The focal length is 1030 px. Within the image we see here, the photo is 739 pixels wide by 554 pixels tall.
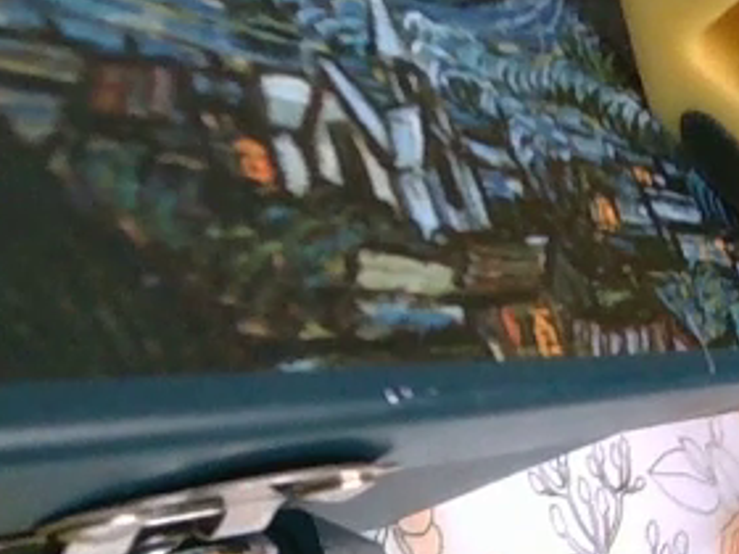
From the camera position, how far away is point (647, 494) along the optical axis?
0.204 metres

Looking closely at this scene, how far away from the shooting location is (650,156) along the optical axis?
9.0 centimetres

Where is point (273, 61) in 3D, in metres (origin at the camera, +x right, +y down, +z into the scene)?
(-0.006, -0.013, 0.060)

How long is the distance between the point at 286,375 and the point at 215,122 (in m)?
0.014

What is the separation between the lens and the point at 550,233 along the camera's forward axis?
0.073 meters

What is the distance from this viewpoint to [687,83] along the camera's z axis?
89 mm

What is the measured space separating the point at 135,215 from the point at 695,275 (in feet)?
0.177

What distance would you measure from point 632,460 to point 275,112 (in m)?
0.165

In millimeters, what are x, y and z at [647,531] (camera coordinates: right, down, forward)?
(54, 50, 199)

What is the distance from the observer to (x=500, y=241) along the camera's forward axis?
68 millimetres

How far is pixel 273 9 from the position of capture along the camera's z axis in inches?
2.46

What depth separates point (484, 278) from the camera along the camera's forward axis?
6.6 centimetres

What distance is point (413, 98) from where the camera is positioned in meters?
0.069

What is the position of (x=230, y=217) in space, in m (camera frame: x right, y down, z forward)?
(-0.007, -0.003, 0.053)

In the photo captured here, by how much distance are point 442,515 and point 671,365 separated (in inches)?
3.58

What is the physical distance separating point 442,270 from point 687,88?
0.039 meters

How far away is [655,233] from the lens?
0.278ft

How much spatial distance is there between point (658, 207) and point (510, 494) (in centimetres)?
9.9
